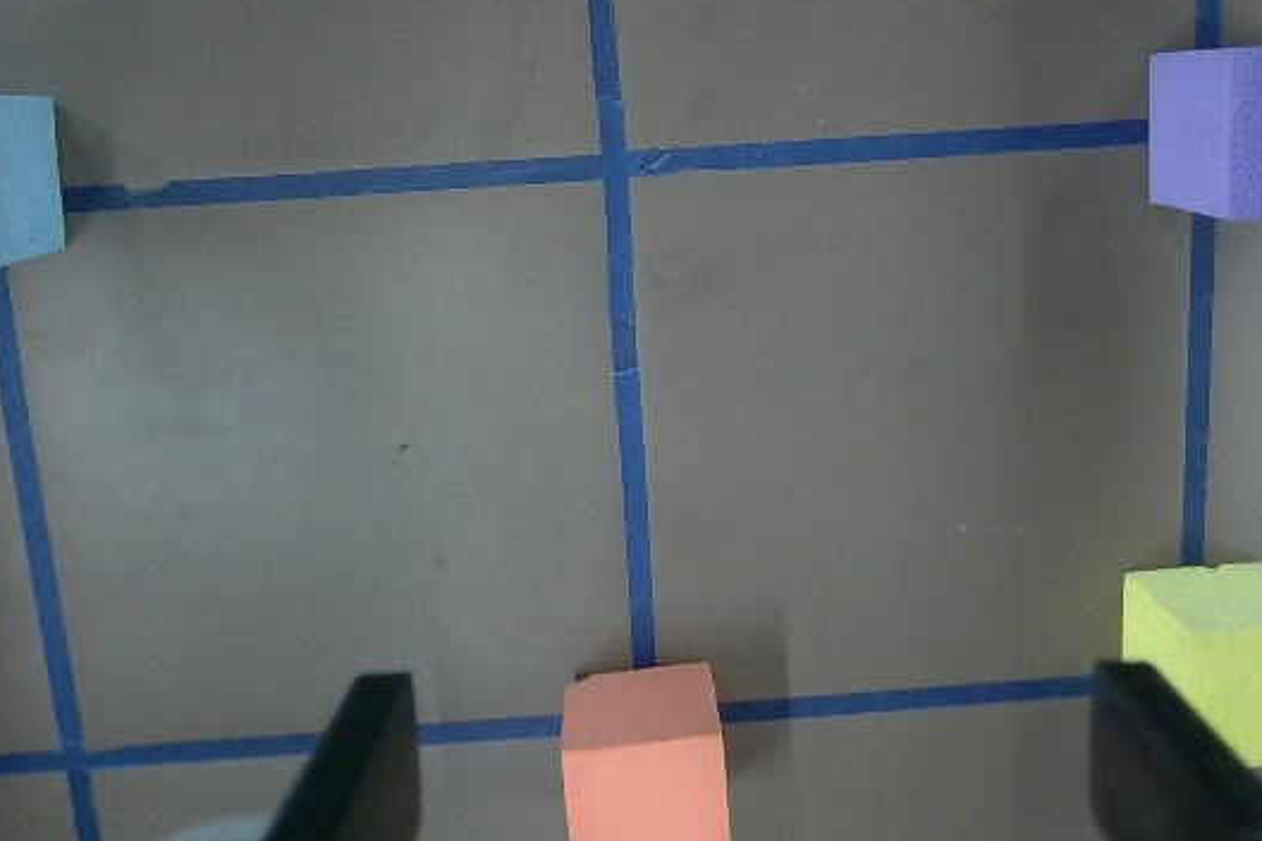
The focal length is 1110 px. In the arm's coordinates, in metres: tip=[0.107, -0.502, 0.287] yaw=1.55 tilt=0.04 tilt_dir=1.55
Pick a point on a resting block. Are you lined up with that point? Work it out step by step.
Resting block: pixel (1236, 636)
Spot straight below the gripper: (670, 354)
Gap right in the image ≈ 0.209 m
Gap up in the image ≈ -0.105 m
Image right, in the arm's axes = (cos(yaw), sin(yaw)) = (cos(1.55), sin(1.55)) = (0.021, 1.000)
Image up, in the arm's axes = (-sin(yaw), cos(yaw)) = (-1.000, 0.021)
Move = gap right * image right + gap up * image up = 0.209 * (0.021, 1.000) + (-0.105) * (-1.000, 0.021) = (0.109, 0.207) m
Target = tip + move = (0.107, -0.502) + (0.109, 0.207) = (0.216, -0.295) m
Length of the move = sqrt(0.109^2 + 0.207^2) = 0.234 m
Lined up (within 0.02 m)? 0.234 >= 0.02, so no
